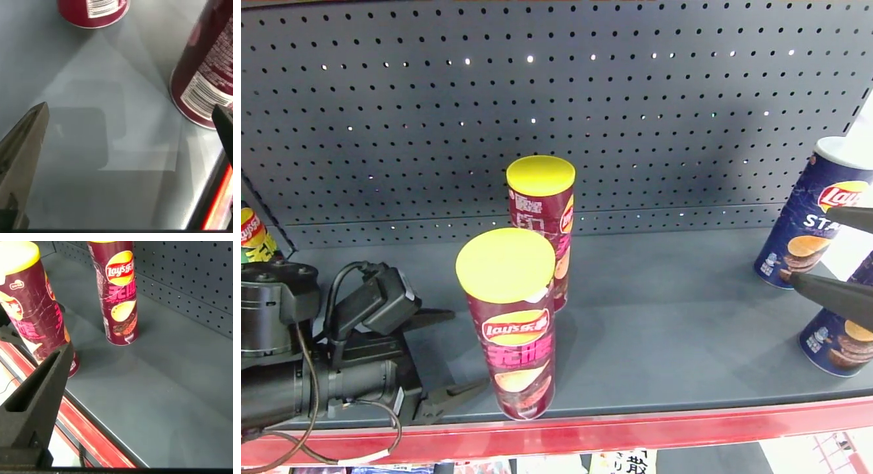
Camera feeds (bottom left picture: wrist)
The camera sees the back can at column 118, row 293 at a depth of 316 mm.
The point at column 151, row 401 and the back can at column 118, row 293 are 170 mm apart.
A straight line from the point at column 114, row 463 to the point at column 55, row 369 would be 236 mm long.
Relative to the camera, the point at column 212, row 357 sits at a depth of 371 mm.
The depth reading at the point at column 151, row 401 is 326 mm.
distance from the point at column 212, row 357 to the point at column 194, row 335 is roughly 63 mm
